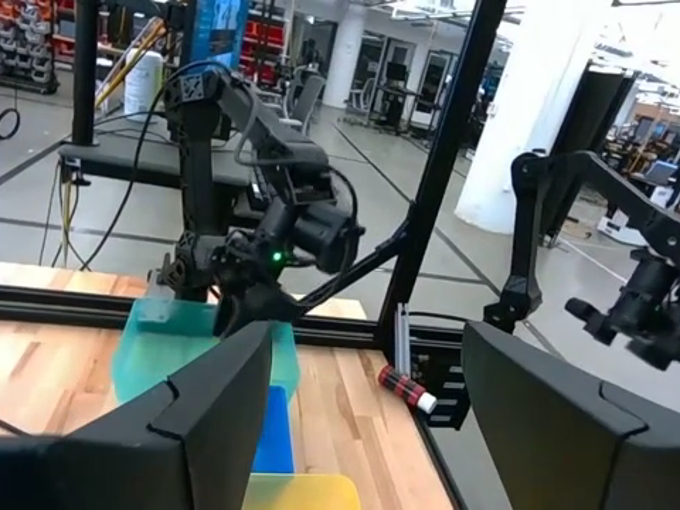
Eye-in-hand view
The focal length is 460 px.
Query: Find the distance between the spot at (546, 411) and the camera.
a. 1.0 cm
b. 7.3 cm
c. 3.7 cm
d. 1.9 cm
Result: b
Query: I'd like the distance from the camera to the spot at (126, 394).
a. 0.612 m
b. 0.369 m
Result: a
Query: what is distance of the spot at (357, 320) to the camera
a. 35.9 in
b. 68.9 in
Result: a
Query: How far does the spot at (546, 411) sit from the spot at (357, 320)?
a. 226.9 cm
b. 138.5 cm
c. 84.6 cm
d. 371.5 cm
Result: c
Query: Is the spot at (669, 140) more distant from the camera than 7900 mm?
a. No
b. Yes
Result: a
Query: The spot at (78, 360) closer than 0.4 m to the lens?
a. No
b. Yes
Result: a
